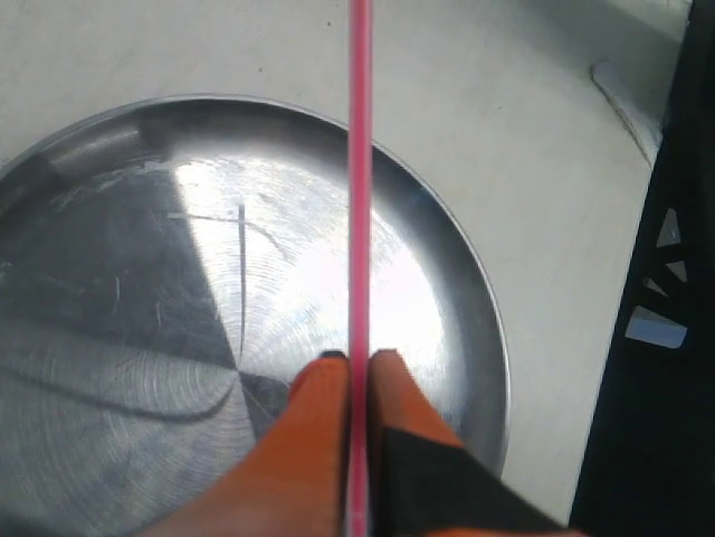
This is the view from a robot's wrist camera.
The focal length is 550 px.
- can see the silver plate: yes
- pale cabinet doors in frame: no
